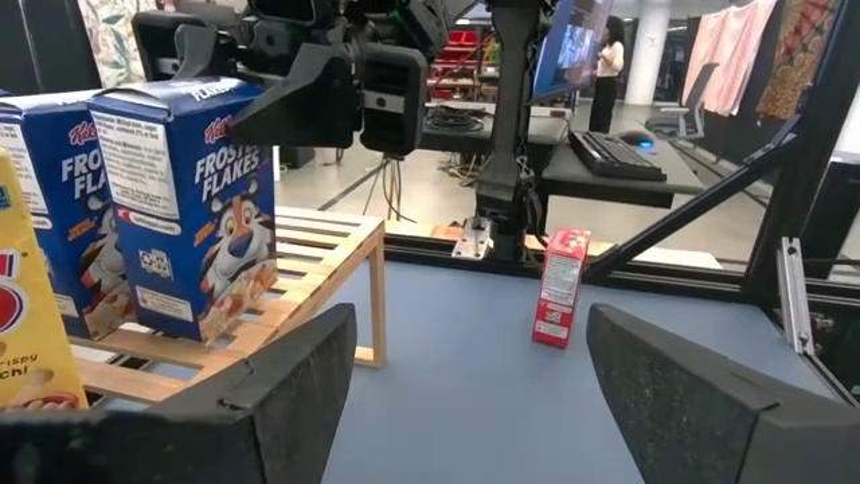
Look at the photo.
Q: If a hand at the photo's centre reaches for the blue box at (49, 141), does it go right or left?
A: left
Q: If the blue box at (49, 141) were slid sideways to the nearer side edge of the photo, which edge would it reach, right or left?
A: left
